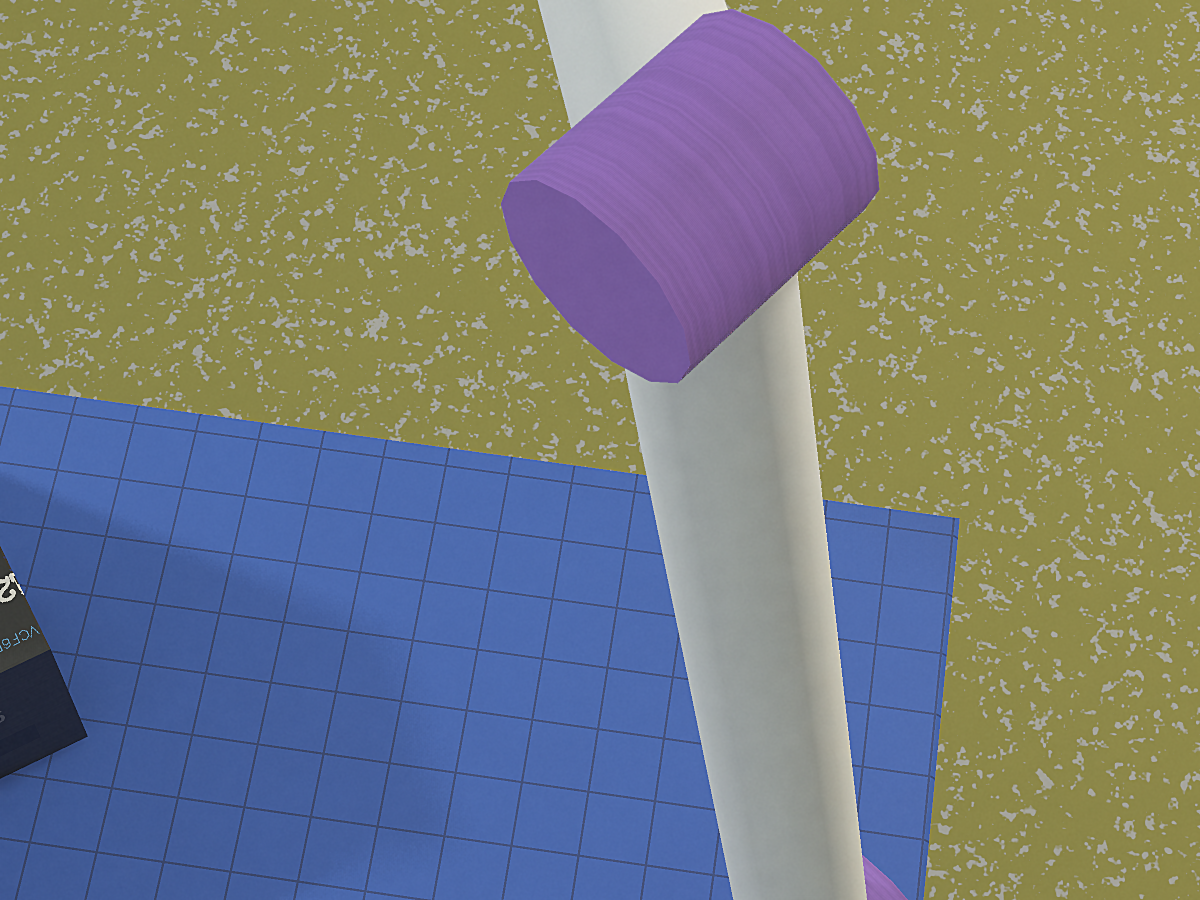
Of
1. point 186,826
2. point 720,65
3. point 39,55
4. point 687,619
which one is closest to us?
point 720,65

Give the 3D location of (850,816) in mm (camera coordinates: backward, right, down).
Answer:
(-823, 75, 110)

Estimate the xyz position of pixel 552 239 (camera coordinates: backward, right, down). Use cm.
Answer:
(-58.7, -1.0, -4.5)

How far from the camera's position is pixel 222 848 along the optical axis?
42.56 inches

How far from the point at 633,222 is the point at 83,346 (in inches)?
56.78

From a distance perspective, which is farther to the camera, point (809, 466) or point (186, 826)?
point (186, 826)

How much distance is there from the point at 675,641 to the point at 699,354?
0.553 m

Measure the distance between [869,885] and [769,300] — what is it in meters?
0.357

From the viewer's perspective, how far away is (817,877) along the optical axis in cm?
83.2

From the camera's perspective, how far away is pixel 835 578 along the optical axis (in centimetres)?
113.7

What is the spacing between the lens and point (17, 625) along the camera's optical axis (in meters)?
1.020

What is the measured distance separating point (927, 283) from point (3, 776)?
41.19 inches

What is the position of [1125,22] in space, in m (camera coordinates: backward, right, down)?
(-2.094, 0.401, -0.326)

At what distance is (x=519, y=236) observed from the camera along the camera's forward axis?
60.0 centimetres

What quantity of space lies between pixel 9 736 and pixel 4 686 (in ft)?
0.149

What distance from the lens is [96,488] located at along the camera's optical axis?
1.150m

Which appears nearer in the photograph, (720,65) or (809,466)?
(720,65)

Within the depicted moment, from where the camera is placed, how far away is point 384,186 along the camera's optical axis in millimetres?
2018

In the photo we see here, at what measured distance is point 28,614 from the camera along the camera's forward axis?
102.2cm

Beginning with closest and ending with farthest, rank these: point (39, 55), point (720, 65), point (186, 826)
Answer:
1. point (720, 65)
2. point (186, 826)
3. point (39, 55)

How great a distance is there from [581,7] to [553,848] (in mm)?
523

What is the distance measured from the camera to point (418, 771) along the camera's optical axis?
3.598ft
